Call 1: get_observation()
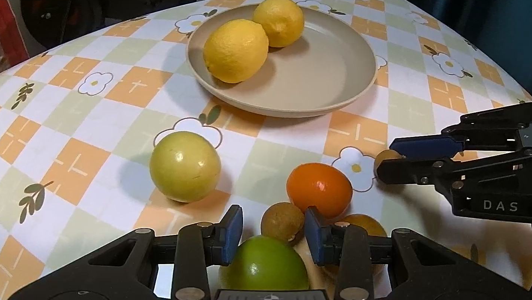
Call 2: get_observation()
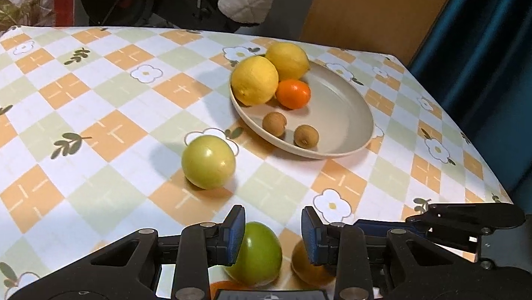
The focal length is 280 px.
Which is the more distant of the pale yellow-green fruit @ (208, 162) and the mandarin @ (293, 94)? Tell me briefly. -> I think the mandarin.
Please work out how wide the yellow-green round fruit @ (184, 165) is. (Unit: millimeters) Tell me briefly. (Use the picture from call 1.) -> Somewhere near 47 mm.
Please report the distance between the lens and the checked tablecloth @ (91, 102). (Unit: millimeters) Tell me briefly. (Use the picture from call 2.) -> About 274 mm from the camera.
